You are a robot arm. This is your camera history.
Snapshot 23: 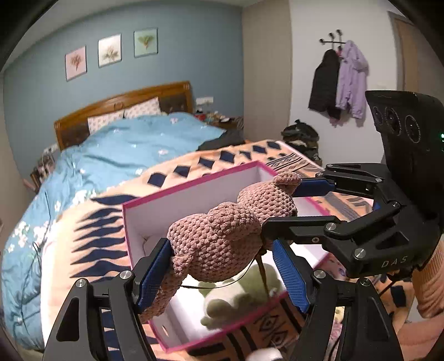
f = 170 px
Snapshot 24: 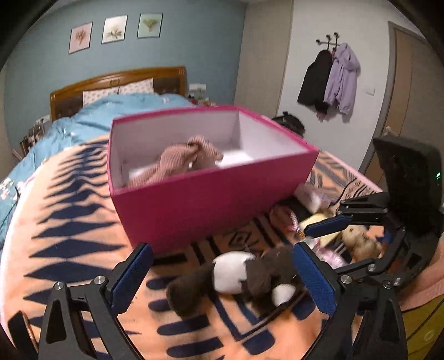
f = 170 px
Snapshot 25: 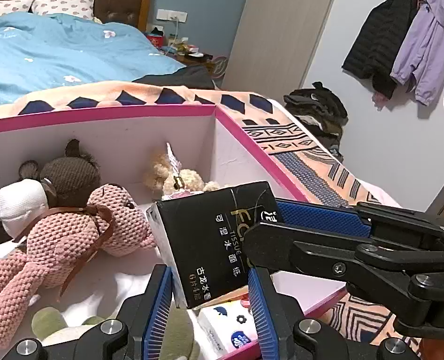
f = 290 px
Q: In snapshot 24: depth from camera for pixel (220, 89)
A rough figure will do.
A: 216 cm
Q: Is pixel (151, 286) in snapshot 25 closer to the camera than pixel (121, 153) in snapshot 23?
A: Yes
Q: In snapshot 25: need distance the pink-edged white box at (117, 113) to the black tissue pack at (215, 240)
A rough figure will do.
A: 20 cm
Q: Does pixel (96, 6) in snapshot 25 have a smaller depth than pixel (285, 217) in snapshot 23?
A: No
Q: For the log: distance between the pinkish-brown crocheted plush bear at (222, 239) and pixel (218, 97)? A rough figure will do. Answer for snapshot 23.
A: 242 cm
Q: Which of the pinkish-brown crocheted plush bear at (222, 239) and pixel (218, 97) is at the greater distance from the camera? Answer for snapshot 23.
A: Pixel (218, 97)
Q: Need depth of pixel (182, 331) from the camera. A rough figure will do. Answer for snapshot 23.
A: 19 cm
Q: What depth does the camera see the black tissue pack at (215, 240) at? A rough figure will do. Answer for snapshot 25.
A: 12 cm
